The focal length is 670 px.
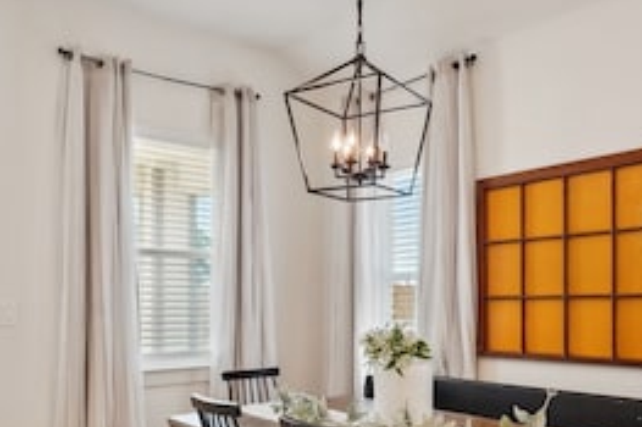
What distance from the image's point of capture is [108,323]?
382 centimetres

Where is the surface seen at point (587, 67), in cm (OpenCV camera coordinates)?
(133, -71, 339)

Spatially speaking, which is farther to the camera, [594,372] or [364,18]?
[364,18]

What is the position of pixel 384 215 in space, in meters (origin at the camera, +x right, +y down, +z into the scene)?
(0.44, 0.04, 4.57)

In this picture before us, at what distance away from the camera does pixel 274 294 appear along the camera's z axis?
4.61 meters

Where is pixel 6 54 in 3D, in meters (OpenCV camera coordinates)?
(-1.70, -0.83, 3.84)

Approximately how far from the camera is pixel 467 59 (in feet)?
12.9

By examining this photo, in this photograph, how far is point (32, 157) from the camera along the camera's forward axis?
388cm

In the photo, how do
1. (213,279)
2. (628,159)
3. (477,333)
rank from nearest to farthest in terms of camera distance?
(628,159)
(477,333)
(213,279)

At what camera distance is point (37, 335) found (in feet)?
12.3

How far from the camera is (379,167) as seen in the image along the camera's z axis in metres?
2.64

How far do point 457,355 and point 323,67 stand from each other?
7.54 ft

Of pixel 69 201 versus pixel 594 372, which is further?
pixel 69 201

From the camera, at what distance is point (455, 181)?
12.7 ft

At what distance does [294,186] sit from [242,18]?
1.20 meters

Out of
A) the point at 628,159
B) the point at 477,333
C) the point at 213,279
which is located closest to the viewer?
the point at 628,159

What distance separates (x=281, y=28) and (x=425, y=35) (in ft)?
3.28

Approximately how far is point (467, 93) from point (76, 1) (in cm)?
234

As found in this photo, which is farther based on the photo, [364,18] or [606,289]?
[364,18]

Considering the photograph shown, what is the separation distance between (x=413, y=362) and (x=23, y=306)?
2374 millimetres

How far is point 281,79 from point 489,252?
83.1 inches

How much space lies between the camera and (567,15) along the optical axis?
11.5ft

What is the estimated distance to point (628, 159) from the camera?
315 cm
